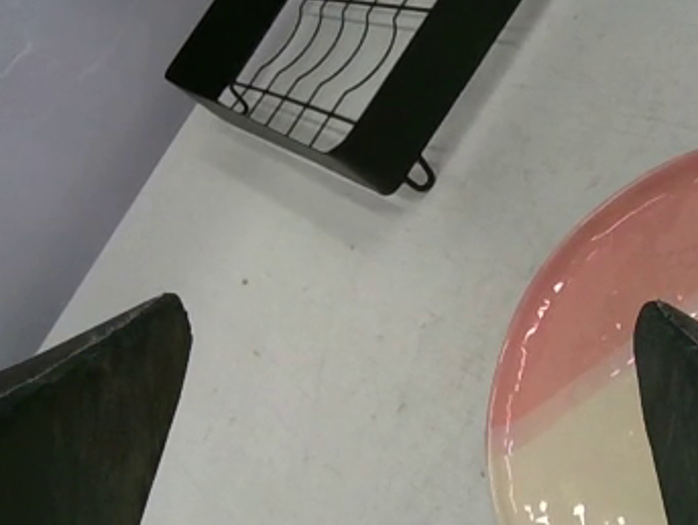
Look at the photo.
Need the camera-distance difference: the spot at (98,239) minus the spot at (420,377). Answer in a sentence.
The camera's distance to the spot at (98,239) is greater than its distance to the spot at (420,377) by 0.408 metres.

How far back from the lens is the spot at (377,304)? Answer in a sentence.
The spot at (377,304) is at a depth of 0.468 metres.

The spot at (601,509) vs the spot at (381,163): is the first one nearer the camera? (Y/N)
Y.

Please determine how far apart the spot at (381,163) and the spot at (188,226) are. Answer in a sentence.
The 3D distance between the spot at (381,163) and the spot at (188,226) comes to 0.275 metres.

